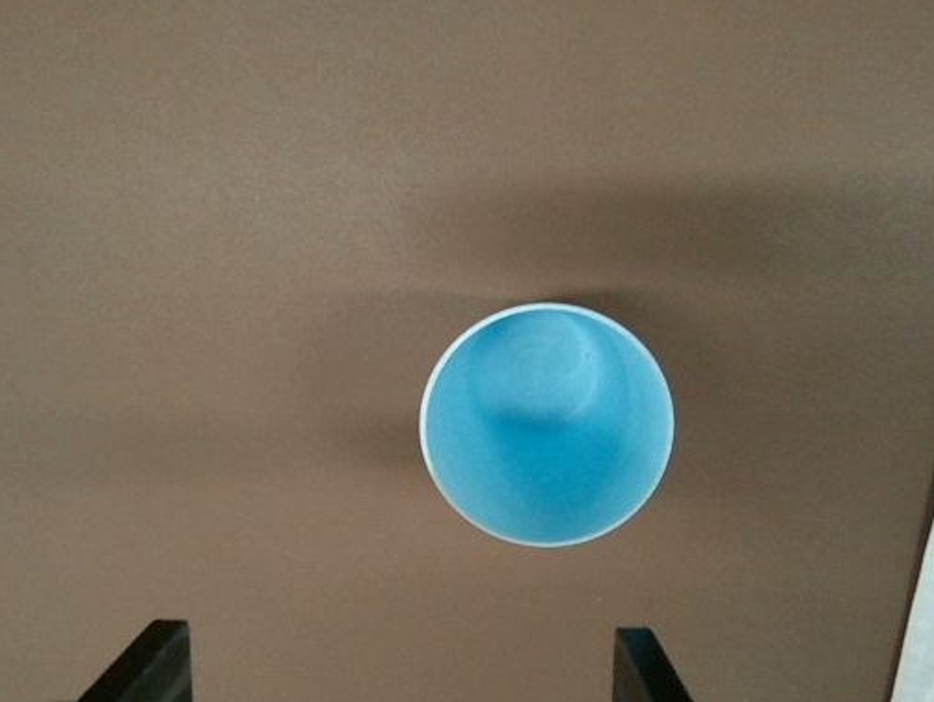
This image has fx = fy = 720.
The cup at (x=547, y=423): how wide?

Around 7.7 centimetres across.

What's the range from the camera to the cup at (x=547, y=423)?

Around 30.0 centimetres.

